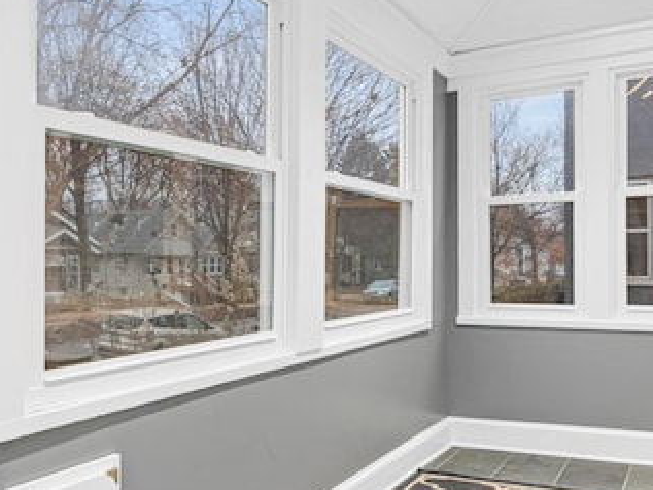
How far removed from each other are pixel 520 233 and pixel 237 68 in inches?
106

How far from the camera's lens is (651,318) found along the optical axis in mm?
4688

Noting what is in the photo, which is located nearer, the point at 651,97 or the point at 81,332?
the point at 81,332

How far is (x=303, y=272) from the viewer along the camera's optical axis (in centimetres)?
306

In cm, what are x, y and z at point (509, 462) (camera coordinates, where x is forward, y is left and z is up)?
(457, -101, -122)

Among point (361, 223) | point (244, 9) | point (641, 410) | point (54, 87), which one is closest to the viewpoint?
point (54, 87)

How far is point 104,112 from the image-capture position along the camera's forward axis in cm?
210

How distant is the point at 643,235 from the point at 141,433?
11.3ft

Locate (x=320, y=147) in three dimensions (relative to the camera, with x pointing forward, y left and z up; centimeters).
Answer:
(318, 3, 40)

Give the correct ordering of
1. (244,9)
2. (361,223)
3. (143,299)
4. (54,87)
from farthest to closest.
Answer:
(361,223)
(244,9)
(143,299)
(54,87)

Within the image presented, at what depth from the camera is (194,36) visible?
2518mm

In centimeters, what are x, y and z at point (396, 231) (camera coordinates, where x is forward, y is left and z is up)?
(433, -37, 7)

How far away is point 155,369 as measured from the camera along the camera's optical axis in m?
2.31

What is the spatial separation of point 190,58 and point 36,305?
1.06 meters

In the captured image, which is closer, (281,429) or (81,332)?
(81,332)

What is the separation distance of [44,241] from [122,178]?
40 centimetres

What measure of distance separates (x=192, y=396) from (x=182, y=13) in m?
1.22

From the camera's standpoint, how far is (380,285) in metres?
4.12

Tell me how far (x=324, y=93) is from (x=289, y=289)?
0.84m

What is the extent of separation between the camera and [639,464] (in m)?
4.59

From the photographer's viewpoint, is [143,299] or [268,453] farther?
[268,453]

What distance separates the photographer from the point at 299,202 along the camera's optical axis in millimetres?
3016

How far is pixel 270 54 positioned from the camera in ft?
9.73
